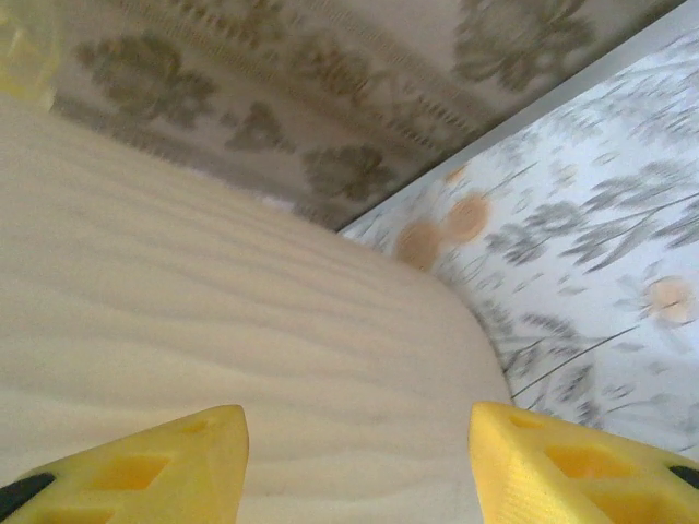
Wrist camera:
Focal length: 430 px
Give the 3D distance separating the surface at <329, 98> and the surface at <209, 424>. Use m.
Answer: approximately 0.204 m
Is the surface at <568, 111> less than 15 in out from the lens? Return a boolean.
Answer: true
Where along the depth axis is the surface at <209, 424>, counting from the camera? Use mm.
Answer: approximately 79 mm
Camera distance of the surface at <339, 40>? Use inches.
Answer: approximately 8.2 in
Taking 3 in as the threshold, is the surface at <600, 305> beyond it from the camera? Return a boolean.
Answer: true
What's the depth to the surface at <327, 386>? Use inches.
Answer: approximately 5.7 in
